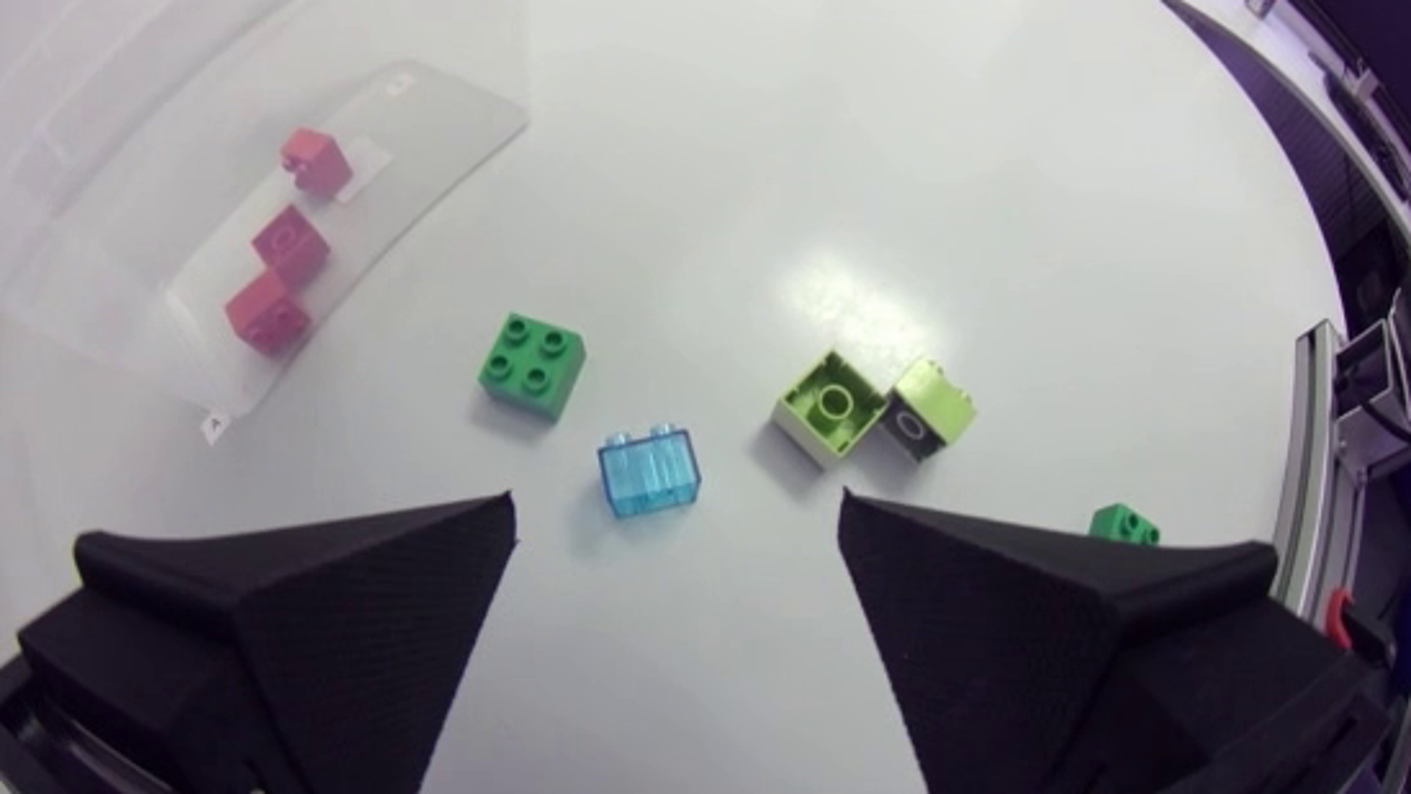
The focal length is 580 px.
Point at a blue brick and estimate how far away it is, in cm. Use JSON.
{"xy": [651, 468], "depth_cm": 19.1}
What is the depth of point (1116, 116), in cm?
32.7
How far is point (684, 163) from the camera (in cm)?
28.4
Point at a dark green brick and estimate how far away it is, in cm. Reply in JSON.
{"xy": [535, 361], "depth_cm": 21.9}
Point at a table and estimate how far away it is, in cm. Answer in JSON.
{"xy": [1037, 222], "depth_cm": 27.6}
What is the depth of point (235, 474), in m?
0.21
